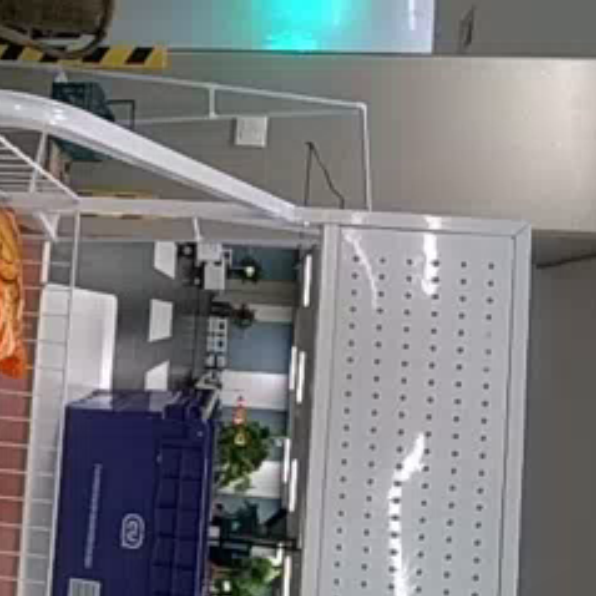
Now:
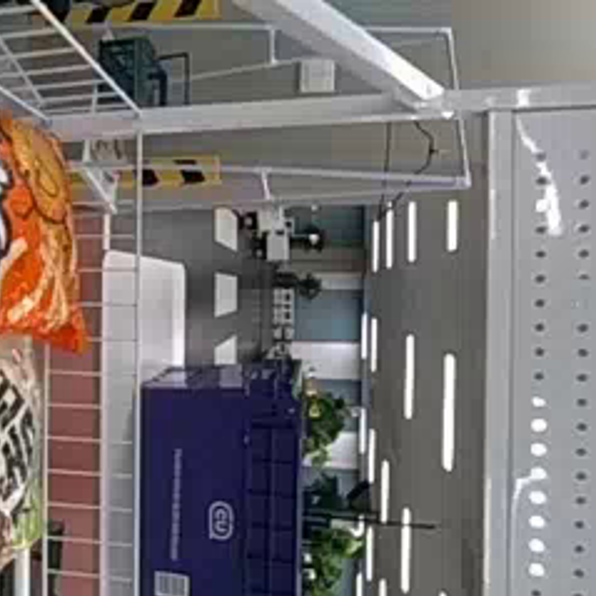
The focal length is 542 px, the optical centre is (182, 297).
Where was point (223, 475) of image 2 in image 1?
[137, 490]
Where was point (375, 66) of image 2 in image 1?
[238, 197]
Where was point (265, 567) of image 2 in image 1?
[169, 574]
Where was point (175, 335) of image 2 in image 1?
[104, 362]
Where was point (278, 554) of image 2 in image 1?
[180, 562]
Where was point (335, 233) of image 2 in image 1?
[270, 267]
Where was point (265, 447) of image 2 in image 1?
[175, 466]
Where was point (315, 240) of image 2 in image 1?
[251, 272]
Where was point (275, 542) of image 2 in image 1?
[179, 551]
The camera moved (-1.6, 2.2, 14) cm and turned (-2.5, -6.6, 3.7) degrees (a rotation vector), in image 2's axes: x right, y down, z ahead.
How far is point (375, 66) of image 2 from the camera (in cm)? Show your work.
In image 1: (238, 197)
Lens distortion: small
With the camera's turn undone = (238, 197) rotated by (2.5, 6.6, -3.7) degrees = (295, 165)
Parallax in y = 165 − 66 = 99 px
Pixels from centre = 165 − 297 = -132 px
Depth = (focal length × move down − pixels from centre × move ahead) ÷ parallax = (542 × 2.2 − (-132) × 14) ÷ 99 = (1192.4 − (-1848)) ÷ 99 = 3040.4 ÷ 99 = 30.7 cm
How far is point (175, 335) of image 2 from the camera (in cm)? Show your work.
In image 1: (104, 362)
Lens distortion: small
With the camera's turn undone = (104, 362) rotated by (2.5, 6.6, -3.7) degrees = (171, 340)
Parallax in y = 340 − 335 = 5 px, too small to triangulate
Estimated depth ≈ 141.9 cm
